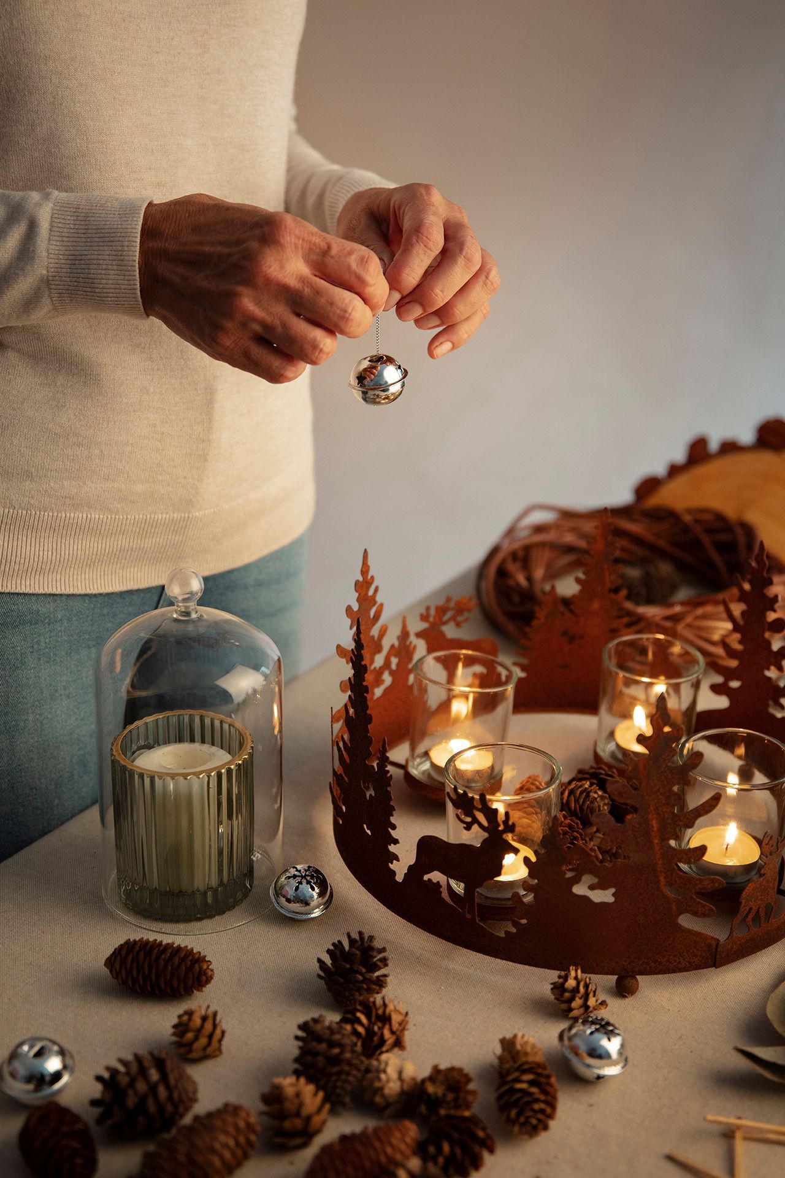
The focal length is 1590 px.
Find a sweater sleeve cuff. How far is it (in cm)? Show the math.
Pixel: (95, 253)
Endpoints: (94, 311), (95, 194)
Size in pixels = √((95 - 94)² + (311 - 194)²) = 117 px
Actual size ≈ 6.9 cm
Distance = focal length × actual size / size in pixels = 1590 × 6.9 / 117 = 93.8 cm
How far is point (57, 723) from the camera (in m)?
1.117
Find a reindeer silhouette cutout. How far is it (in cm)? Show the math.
Pixel: (466, 853)
Endpoints: (445, 878), (495, 808)
Size in pixels = √((495 - 445)² + (878 - 808)²) = 86 px
Actual size ≈ 4.7 cm
Distance = focal length × actual size / size in pixels = 1590 × 4.7 / 86 = 86.9 cm
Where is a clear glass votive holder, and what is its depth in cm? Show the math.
Pixel: (500, 819)
Endpoints: (485, 907), (513, 745)
Size in pixels = √((513 - 485)² + (907 - 745)²) = 164 px
Actual size ≈ 9.5 cm
Distance = focal length × actual size / size in pixels = 1590 × 9.5 / 164 = 92.1 cm
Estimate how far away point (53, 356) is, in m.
1.055
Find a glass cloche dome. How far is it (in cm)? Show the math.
Pixel: (189, 764)
Endpoints: (189, 569), (189, 919)
Size in pixels = 919 - 569 = 350 px
Actual size ≈ 21.0 cm
Distance = focal length × actual size / size in pixels = 1590 × 21.0 / 350 = 95.4 cm
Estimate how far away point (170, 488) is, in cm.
112.8
